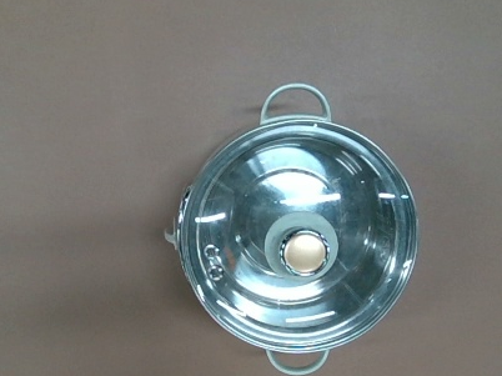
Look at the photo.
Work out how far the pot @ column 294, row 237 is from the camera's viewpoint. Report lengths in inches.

Around 17.6 in.

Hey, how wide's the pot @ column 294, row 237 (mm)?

Around 245 mm.

